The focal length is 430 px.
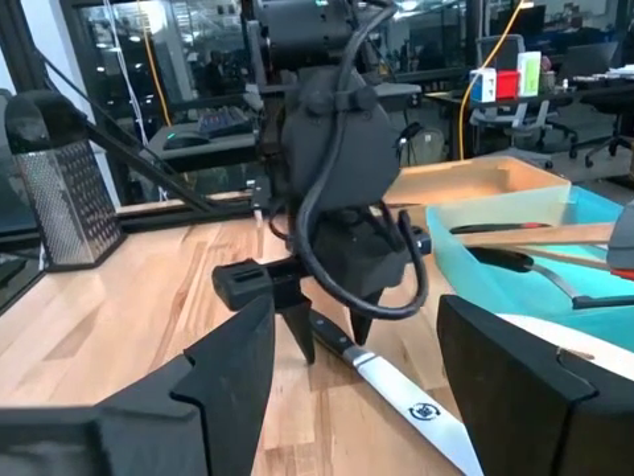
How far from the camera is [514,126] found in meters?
3.42

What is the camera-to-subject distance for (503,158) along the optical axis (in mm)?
678

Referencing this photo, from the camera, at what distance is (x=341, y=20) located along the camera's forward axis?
0.27 m

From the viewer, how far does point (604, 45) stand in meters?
2.77

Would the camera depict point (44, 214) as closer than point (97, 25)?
Yes

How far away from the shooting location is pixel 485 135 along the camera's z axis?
349.4 cm

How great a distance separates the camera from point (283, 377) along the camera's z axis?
1.176 feet

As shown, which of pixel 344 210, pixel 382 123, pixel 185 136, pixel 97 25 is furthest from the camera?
pixel 97 25

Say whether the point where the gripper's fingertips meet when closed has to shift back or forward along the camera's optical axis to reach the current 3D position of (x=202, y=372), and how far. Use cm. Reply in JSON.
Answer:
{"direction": "back", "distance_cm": 4.2}

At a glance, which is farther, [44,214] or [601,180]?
[601,180]

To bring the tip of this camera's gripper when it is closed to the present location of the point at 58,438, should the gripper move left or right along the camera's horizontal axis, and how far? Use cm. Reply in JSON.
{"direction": "left", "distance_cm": 3.4}

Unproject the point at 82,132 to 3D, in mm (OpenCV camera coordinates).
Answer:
(-350, -157, 644)

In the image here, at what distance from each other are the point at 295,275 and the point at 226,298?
2.00 inches

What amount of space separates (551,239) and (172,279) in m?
0.44

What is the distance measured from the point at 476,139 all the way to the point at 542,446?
12.214 ft

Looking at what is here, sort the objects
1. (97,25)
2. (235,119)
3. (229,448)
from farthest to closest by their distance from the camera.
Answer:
(97,25), (235,119), (229,448)

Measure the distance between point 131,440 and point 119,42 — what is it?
12.863 feet

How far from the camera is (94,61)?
3.30 m

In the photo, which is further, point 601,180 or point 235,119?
point 601,180

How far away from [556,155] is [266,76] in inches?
161.84

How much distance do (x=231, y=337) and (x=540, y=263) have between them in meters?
0.44

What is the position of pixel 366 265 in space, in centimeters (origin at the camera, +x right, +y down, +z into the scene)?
(3.3, 1.8, 27.9)

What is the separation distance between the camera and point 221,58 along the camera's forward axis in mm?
3564

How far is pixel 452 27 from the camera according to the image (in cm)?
356.9

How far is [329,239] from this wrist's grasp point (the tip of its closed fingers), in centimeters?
17.7

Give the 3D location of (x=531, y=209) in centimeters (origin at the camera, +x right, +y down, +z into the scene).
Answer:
(25.5, -3.4, 50.1)

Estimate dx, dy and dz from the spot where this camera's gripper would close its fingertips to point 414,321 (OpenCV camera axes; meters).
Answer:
(0.081, 0.062, 0.301)
